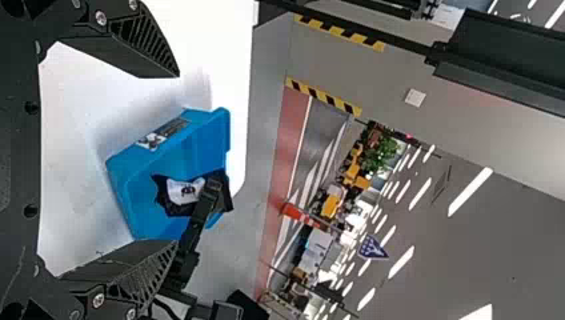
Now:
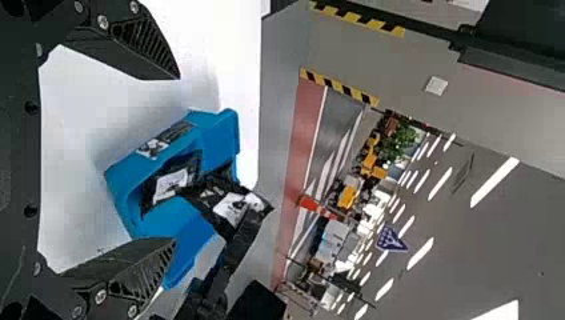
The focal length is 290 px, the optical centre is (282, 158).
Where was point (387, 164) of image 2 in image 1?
[369, 175]
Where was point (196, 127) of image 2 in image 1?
[191, 123]
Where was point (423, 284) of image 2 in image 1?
[403, 292]
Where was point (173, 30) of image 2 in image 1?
[174, 34]
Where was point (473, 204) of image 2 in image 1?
[450, 213]
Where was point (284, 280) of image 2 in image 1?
[267, 291]
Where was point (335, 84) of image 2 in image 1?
[319, 94]
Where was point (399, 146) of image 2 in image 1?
[381, 156]
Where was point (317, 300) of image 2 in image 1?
[300, 311]
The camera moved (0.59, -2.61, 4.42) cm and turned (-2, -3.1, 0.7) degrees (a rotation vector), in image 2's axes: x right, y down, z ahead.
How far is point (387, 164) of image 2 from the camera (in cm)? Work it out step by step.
Match in image 1: (369, 175)
Lens distortion: small
Without the rotation = (369, 175) rotated by (2, 3.1, -0.7) degrees = (386, 164)
Shift in x = 386 - 387 = -1 px, too small to triangulate
Depth by eye: about 1025.1 cm
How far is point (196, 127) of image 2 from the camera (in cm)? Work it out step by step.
Match in image 1: (191, 123)
Lens distortion: small
Without the rotation = (191, 123) rotated by (2, 3.1, -0.7) degrees = (207, 114)
Shift in y = 114 - 127 = -13 px
Pixels from centre = 114 - 158 = -44 px
Depth = (focal length * move down - pixels from centre * move ahead) / shift = (290 * (-2.61) - (-44) * 4.42) / (-13) = (-756.9 - (-194.48)) / (-13) = -562.42 / (-13) = 43.3 cm
